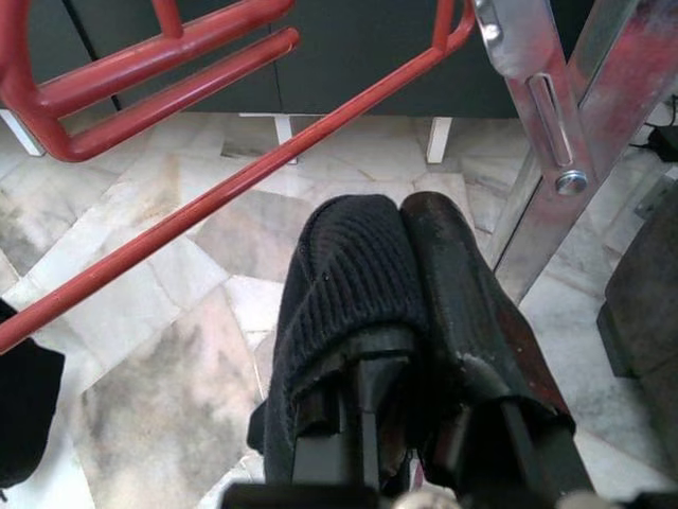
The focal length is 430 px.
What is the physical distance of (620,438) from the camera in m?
0.742

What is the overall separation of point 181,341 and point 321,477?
872 millimetres

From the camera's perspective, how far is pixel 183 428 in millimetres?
769

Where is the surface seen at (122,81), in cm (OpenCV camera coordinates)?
(-7.1, -5.4, 14.0)

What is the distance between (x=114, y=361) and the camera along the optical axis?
0.843 m

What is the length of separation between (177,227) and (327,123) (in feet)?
0.322

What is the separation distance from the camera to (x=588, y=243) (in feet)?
3.254

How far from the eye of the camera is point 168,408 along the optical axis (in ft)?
2.592

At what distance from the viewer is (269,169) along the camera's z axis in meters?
0.214

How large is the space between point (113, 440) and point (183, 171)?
2.218ft

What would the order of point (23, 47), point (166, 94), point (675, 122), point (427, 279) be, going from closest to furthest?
1. point (427, 279)
2. point (23, 47)
3. point (166, 94)
4. point (675, 122)

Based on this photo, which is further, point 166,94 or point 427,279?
point 166,94

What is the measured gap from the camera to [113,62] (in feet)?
0.452

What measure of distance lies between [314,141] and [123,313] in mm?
833

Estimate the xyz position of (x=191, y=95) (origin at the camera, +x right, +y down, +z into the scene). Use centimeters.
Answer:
(-6.2, -6.3, 17.9)

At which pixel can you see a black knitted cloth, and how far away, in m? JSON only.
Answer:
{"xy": [339, 286], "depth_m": 0.063}

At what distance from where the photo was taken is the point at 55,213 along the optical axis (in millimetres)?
1071

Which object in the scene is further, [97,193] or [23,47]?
[97,193]

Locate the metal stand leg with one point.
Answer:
[550, 118]
